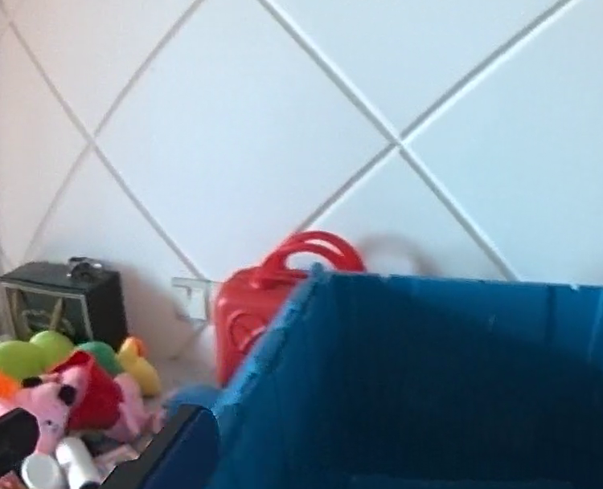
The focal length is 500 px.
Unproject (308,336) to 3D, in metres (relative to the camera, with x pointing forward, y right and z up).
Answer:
(0.476, 0.005, -0.089)

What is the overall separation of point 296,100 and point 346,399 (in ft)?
1.522

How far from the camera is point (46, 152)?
3.152 feet

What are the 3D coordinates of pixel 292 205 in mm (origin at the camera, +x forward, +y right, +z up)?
(824, -16, 65)

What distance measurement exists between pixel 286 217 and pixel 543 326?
0.453 m

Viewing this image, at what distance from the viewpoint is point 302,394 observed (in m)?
0.441

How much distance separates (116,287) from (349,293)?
22.57 inches

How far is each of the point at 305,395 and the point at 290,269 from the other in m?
0.338

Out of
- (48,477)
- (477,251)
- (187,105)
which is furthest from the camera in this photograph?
(187,105)

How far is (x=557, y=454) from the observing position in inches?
22.08

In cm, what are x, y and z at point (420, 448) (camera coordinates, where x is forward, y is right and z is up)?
(60.3, 14.8, -27.1)

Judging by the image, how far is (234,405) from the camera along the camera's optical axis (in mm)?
307

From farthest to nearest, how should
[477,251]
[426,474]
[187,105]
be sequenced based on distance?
[187,105] > [477,251] > [426,474]

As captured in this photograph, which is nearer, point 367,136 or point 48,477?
point 48,477

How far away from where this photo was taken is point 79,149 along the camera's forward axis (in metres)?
0.931

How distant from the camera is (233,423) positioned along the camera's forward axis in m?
0.294

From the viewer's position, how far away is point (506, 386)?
0.561 m

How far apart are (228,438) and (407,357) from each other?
348 mm

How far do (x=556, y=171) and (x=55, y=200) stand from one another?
0.974 meters

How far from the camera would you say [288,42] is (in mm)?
760

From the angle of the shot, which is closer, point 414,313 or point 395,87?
point 414,313

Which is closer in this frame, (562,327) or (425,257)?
(562,327)

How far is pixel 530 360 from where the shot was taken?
54.8cm
